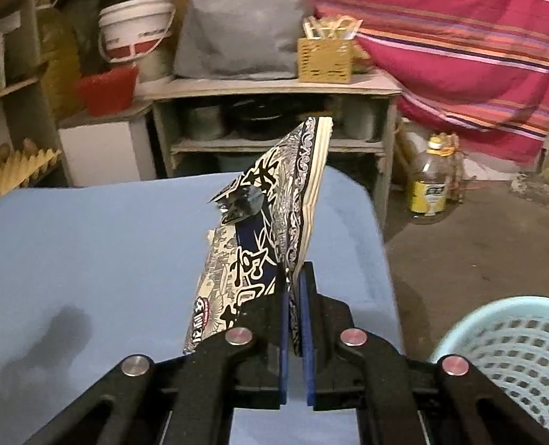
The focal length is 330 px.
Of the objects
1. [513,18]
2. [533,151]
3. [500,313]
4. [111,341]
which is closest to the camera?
[500,313]

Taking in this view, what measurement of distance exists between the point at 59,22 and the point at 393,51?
4.184 feet

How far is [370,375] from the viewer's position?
6.3 centimetres

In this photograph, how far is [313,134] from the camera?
0.125 metres

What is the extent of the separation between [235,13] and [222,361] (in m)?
1.017

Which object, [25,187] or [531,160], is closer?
[25,187]

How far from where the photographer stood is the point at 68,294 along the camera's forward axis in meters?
0.330

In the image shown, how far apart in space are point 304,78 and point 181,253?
69.8cm

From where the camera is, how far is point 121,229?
0.432 m

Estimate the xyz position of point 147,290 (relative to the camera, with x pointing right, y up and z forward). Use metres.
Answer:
(-0.139, -0.077, 0.338)

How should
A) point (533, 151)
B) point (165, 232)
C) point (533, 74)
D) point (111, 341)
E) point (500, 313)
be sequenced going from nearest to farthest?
1. point (500, 313)
2. point (111, 341)
3. point (165, 232)
4. point (533, 74)
5. point (533, 151)

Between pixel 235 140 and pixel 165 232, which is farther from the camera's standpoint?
pixel 235 140

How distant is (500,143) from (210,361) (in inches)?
64.08

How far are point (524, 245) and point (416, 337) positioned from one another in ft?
2.200

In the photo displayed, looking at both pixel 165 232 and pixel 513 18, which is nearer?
pixel 165 232

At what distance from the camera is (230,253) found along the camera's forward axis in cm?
16.4

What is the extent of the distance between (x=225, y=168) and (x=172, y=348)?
1062mm

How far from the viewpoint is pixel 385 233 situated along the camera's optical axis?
1.180 metres

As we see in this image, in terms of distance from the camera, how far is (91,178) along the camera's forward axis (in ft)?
3.293

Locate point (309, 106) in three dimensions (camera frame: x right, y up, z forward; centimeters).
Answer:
(11.5, 38.0, 102.7)

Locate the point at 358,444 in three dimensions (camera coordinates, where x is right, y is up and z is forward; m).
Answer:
(0.059, -0.165, 0.195)

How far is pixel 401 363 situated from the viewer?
0.066m

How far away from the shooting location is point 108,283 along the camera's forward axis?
1.141ft
